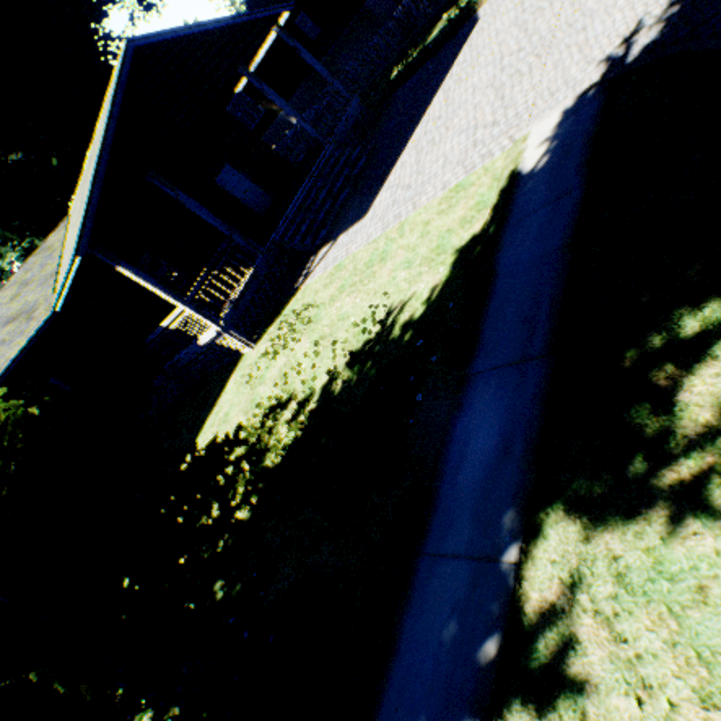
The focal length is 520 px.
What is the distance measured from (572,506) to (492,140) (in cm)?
695

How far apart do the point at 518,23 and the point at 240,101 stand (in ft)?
105

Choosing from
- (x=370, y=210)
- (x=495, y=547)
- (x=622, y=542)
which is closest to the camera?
(x=622, y=542)

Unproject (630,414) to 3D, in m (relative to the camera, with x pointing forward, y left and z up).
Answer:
(3.51, -1.88, -0.36)

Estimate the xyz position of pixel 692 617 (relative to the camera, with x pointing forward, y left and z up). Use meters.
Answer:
(2.63, -1.70, -1.30)

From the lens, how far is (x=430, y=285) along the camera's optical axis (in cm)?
746

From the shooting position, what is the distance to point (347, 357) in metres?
8.54

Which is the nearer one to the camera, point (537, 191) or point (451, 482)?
point (451, 482)

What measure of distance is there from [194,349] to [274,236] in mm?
3883

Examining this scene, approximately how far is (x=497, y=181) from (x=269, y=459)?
570 cm

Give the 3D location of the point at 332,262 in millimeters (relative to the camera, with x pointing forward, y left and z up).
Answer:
(12442, 631, 2385)

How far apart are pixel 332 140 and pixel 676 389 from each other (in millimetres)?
15682

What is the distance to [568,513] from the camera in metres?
3.53

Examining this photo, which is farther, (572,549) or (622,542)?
(572,549)

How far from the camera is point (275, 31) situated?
16.7m

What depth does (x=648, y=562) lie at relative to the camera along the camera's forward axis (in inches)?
116

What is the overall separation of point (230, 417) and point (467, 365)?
26.1 ft

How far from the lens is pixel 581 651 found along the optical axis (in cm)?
302

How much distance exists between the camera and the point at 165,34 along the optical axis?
13780 millimetres

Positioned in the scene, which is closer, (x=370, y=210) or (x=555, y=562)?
(x=555, y=562)

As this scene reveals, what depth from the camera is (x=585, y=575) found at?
3.22 meters

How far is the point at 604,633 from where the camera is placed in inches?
116

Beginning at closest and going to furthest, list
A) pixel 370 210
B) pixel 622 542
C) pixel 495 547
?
pixel 622 542 → pixel 495 547 → pixel 370 210
